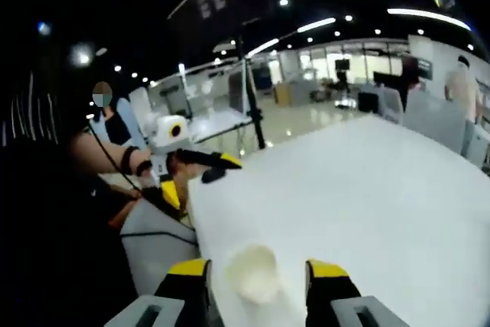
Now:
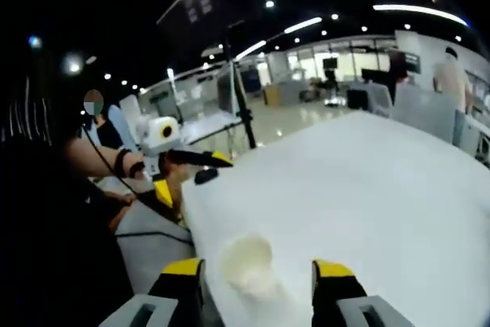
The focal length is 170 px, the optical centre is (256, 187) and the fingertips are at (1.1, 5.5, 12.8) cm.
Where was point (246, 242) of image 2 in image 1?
[250, 251]
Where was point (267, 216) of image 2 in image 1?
[272, 221]
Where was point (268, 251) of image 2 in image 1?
[272, 260]
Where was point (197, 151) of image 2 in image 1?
[206, 151]
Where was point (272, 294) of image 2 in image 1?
[273, 299]
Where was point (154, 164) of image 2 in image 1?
[162, 164]
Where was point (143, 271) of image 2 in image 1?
[146, 272]
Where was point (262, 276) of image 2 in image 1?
[265, 283]
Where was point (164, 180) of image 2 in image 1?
[171, 181]
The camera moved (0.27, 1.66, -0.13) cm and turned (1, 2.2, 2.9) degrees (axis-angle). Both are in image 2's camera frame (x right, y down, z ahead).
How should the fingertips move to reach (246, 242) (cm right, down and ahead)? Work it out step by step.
Same point in image 1: (250, 251)
Lens distortion: too large to triangulate
Depth: about 22.1 cm
Right of the camera: about -1.4 cm
Down from the camera: about 7.4 cm
From the fingertips = (right, down, depth) - fingertips = (-1.4, 7.4, 22.1) - (1.1, 5.5, 12.8) = (-2.5, 1.9, 9.3) cm
If I closed now, would that point be between the fingertips? no
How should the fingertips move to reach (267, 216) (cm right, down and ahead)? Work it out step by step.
Same point in image 1: (272, 221)
Lens distortion: small
With the camera's turn undone = (272, 221) rotated by (-1, -2.2, -2.9) degrees = (267, 223)
Shift in y = 223 - 216 = 7 px, too small to triangulate
Depth: about 39.6 cm
Right of the camera: about 2.5 cm
Down from the camera: about 7.0 cm
From the fingertips = (right, down, depth) - fingertips = (2.5, 7.0, 39.6) - (1.1, 5.5, 12.8) = (1.4, 1.5, 26.8) cm
If I closed now, would that point be between the fingertips? no
